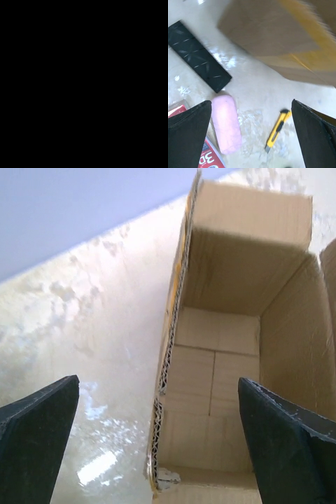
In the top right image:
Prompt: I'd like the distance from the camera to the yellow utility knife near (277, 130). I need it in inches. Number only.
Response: 16.6

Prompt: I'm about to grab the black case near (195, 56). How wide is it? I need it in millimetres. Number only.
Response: 49

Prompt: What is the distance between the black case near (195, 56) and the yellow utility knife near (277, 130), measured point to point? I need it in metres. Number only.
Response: 0.311

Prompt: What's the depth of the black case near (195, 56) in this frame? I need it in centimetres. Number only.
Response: 28.5

